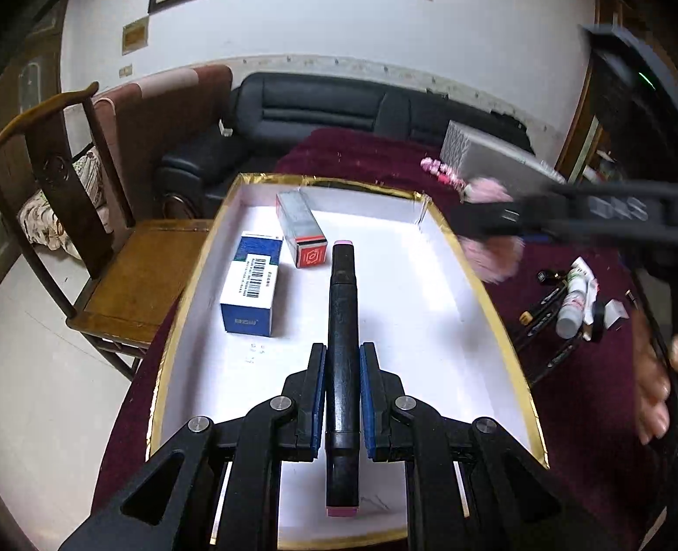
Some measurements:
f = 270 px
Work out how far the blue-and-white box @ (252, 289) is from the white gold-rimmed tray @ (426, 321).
14.4 centimetres
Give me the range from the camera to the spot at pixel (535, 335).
Roughly 21.3 centimetres.
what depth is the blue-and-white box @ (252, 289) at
It's roughly 16.4 centimetres from the lens.
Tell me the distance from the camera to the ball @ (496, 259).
Approximately 12.3 centimetres.
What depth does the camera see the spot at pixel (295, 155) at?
Roughly 42.8 centimetres.
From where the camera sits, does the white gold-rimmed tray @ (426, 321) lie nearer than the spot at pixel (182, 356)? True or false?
False
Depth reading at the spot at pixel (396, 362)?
It's about 18.4 centimetres away.
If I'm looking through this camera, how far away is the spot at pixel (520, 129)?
Roughly 119.6 centimetres from the viewpoint.
